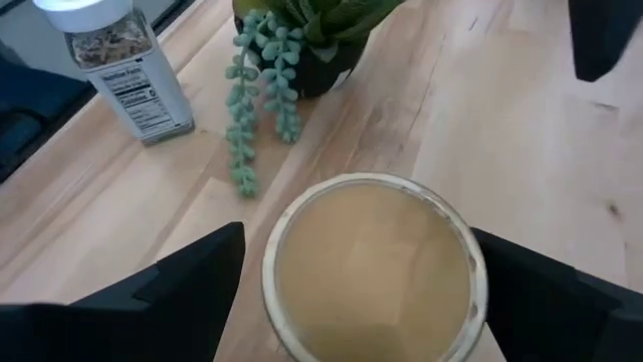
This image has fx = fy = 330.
Euclidean distance, fingertips → the tan-lidded jar at pixel (372, 266)? Roughly is fine. Roughly 19 millimetres.
